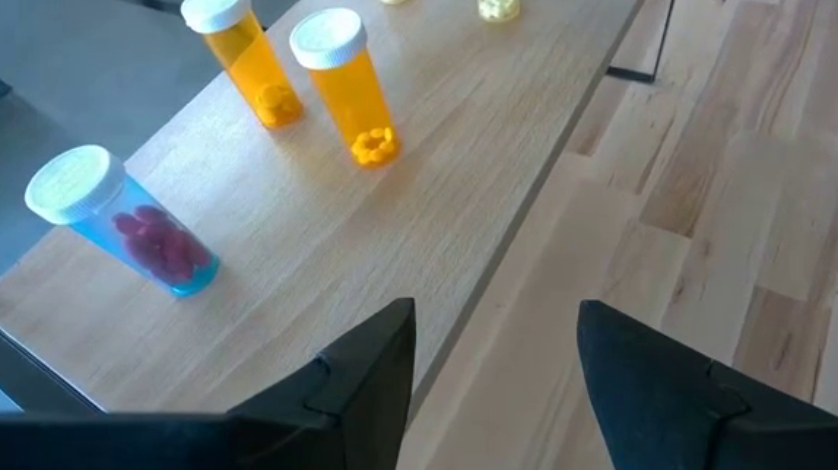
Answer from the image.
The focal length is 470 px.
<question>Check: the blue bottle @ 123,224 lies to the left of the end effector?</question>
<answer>Yes.</answer>
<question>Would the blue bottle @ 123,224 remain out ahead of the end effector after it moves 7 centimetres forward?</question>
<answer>No.</answer>
